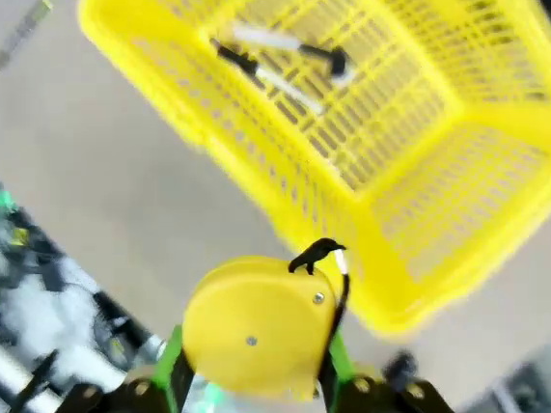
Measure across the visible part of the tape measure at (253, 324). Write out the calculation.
Physical size ~ 4.9 cm
Edges: (186, 308), (326, 343)
Size in the image = sqrt((326 - 186)**2 + (343 - 308)**2) = 144 px
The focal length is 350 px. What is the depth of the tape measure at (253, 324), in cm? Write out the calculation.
Distance = focal length * physical size / size in the image = 350 * 4.9 / 144 = 11.9 cm
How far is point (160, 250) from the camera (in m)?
0.463
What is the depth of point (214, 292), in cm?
11.2
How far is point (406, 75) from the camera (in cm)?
35.2
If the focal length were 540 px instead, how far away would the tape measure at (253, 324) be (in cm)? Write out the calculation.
Distance = focal length * physical size / size in the image = 540 * 4.9 / 144 = 18.4 cm
